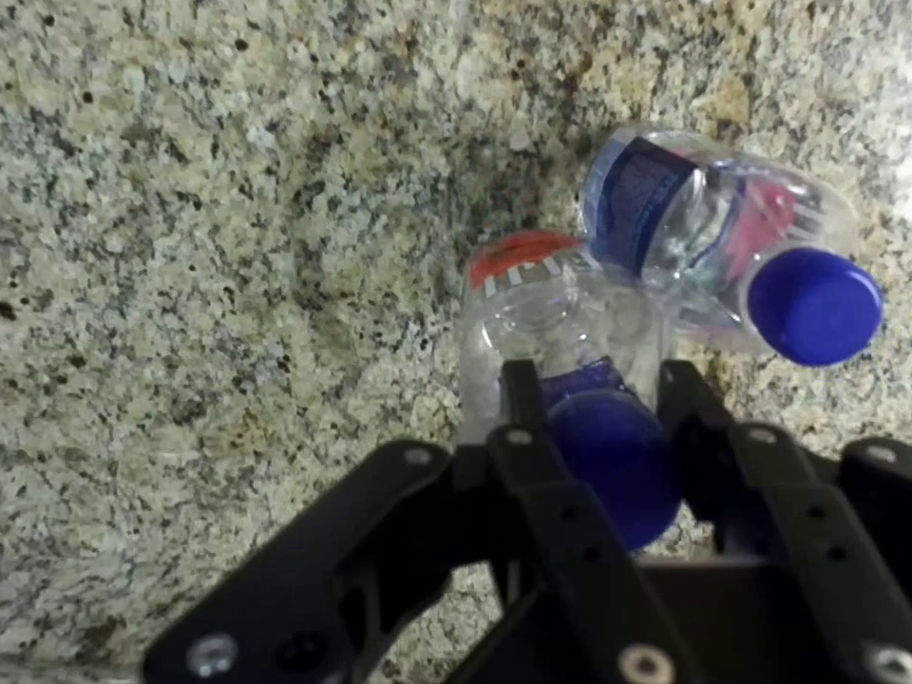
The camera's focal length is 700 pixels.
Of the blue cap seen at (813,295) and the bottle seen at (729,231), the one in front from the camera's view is the blue cap.
